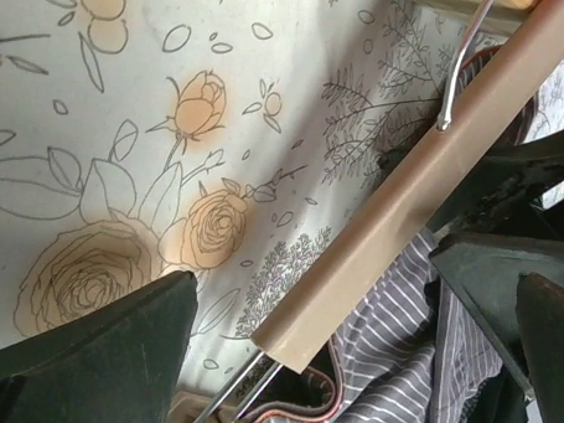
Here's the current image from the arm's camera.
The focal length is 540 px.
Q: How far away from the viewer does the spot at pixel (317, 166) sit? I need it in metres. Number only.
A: 0.204
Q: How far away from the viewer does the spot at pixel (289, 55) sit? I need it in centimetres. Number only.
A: 17.4
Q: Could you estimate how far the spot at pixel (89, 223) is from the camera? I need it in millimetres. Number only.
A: 139
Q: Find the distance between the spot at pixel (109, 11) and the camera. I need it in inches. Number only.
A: 5.0
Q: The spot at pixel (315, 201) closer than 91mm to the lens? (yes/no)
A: No.
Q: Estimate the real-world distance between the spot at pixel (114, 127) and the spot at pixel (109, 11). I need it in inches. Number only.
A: 1.0
